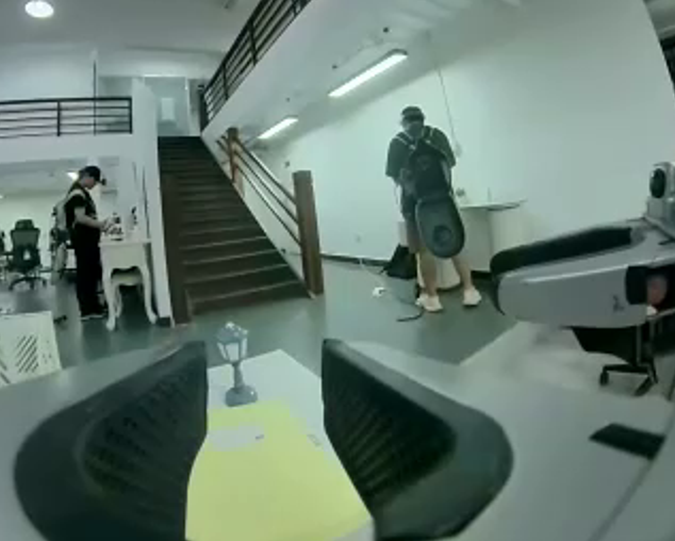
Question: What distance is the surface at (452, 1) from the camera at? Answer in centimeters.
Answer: 224.6 cm from the camera.

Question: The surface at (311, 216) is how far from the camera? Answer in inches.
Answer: About 124.0 in.

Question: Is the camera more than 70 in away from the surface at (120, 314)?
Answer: Yes.

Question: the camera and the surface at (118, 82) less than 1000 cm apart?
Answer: Yes.

